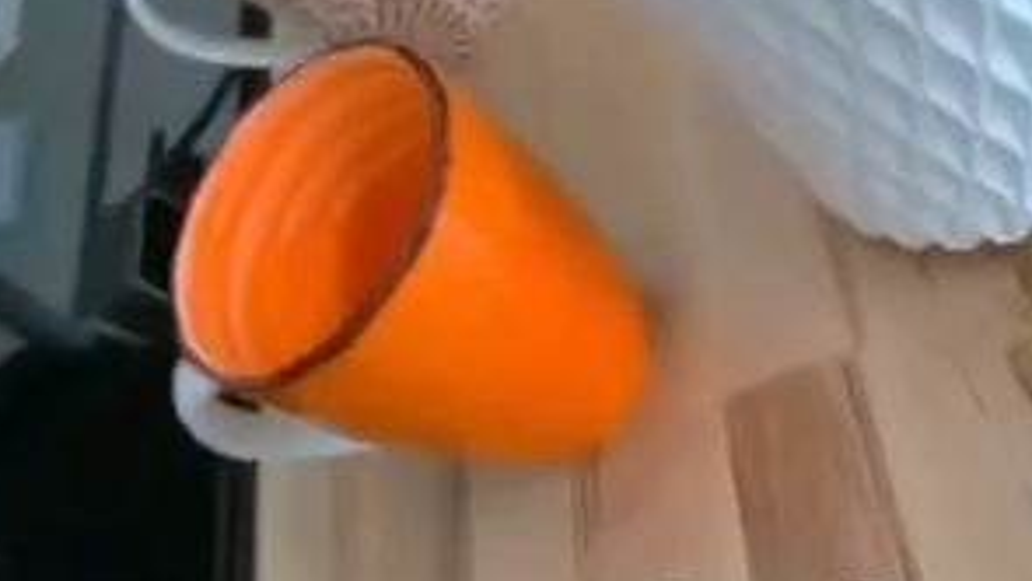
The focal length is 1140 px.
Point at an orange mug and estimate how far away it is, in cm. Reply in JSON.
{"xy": [407, 295], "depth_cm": 23.3}
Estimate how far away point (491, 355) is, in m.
0.259
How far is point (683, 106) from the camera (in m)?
0.347
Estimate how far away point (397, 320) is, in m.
0.235
